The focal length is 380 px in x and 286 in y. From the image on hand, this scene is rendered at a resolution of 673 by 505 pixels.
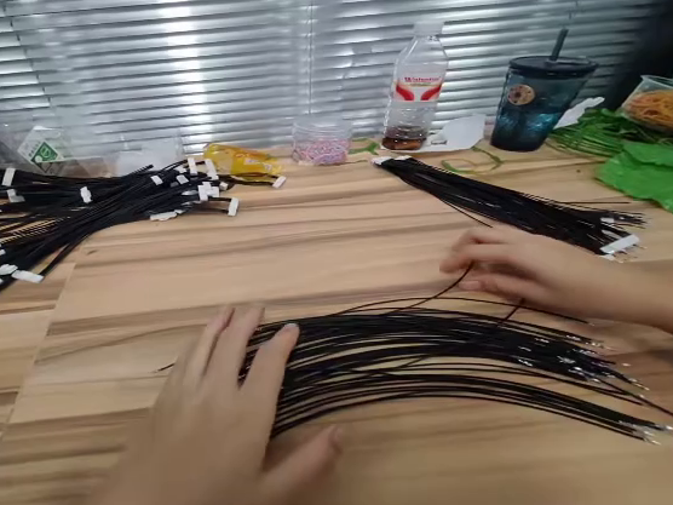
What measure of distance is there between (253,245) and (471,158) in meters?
0.363

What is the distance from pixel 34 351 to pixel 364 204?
0.362m

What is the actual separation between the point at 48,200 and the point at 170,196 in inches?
6.23

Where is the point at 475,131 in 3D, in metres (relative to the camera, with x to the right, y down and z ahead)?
(0.206, -0.240, 0.599)

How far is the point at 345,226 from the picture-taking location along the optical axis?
0.420 m

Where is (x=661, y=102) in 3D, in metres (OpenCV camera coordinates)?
(0.431, -0.275, 0.592)

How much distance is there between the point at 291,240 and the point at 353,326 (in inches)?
4.78

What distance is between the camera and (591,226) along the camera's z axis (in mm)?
445

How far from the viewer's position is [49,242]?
0.357 meters

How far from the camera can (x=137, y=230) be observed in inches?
15.18

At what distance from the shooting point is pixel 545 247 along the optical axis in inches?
13.22

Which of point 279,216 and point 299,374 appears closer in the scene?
point 299,374

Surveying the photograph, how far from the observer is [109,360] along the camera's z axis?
277mm

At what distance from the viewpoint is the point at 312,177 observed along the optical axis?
0.503 meters

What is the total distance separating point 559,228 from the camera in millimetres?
439

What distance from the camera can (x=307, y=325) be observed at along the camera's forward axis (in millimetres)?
321

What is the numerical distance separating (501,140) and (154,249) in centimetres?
52.5

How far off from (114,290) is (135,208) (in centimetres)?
14.3

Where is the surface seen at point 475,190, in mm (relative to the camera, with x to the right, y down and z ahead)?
(155, -97, 481)
